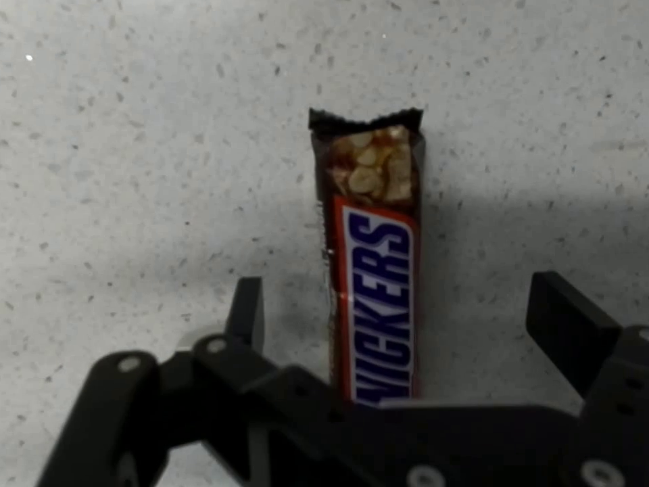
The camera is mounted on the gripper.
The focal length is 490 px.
If you measured from the camera, would the purple snack located at (x=373, y=270) or the spot at (x=15, y=338) be closer?
A. the spot at (x=15, y=338)
B. the purple snack located at (x=373, y=270)
-> B
How far is it from the spot at (x=230, y=97) over to the purple snack located at (x=373, y=270)?
A. 7.0 centimeters
B. 5.0 centimeters
C. 3.5 centimeters
D. 2.5 centimeters
-> A
dist the spot at (x=246, y=56) to the spot at (x=550, y=312)?
A. 8.3 centimeters
B. 12.0 centimeters
-> B
Guess how far the spot at (x=309, y=126) is from the lens.
A. 7.7 centimeters
B. 3.8 centimeters
C. 15.5 centimeters
-> C
is the spot at (x=550, y=312) further away than 6.2 centimeters from cam
A. Yes
B. No
-> A
Depth reading at the spot at (x=44, y=24)?
A. 5.2 centimeters
B. 8.7 centimeters
C. 3.1 centimeters
D. 14.6 centimeters
-> D
If I'm looking through this camera, how far away is the spot at (x=230, y=97)?
A. 27.6 centimeters
B. 15.4 centimeters
C. 49.3 centimeters
-> B
